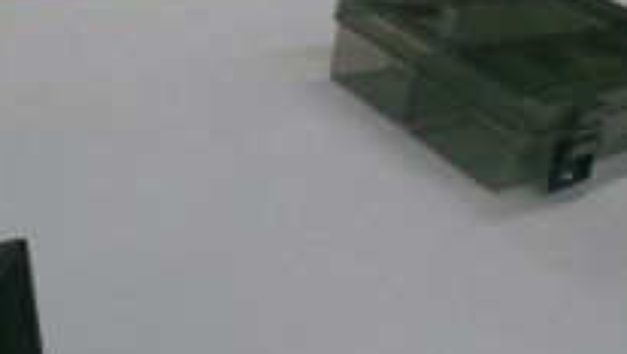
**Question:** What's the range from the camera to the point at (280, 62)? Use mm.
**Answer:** 380 millimetres

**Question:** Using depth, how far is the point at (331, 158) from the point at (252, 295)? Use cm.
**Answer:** 10 centimetres

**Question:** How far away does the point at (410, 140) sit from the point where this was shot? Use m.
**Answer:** 0.32 metres

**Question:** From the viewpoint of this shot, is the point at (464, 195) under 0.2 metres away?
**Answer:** No

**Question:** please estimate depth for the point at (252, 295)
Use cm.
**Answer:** 21 centimetres

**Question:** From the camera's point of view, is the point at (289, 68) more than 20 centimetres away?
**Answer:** Yes

